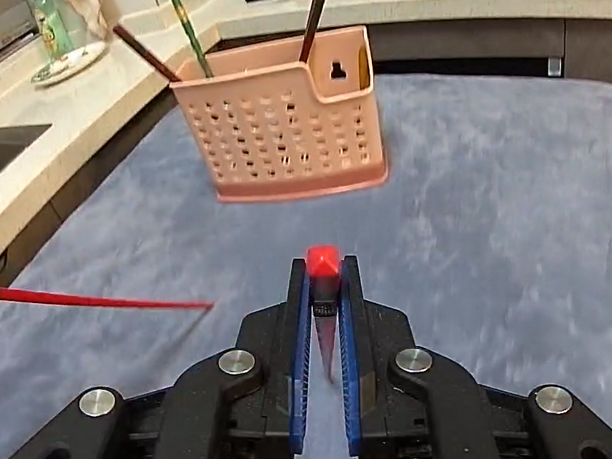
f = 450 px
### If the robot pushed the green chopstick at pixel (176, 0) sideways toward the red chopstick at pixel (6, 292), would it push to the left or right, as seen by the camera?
Left.

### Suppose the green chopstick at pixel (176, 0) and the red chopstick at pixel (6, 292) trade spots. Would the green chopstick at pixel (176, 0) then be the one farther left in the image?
Yes.

